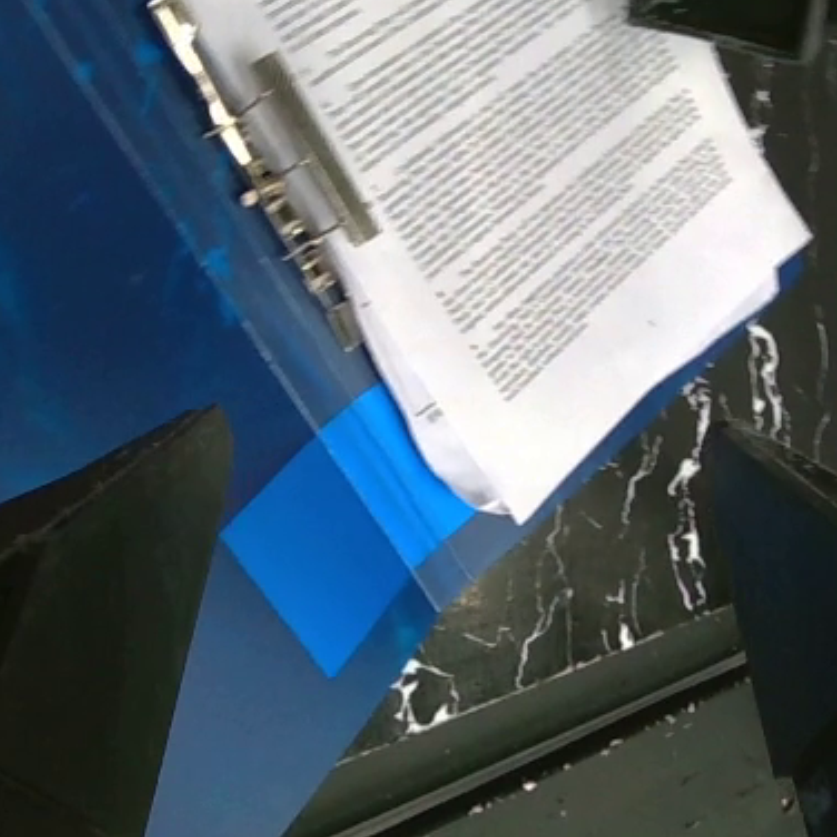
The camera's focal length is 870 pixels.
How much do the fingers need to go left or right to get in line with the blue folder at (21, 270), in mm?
Measured sideways from the fingers, the position of the blue folder at (21, 270) is 138 mm to the left.

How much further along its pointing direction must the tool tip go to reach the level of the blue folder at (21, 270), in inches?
The along-axis distance from the fingertips to the blue folder at (21, 270) works out to 3.9 in.

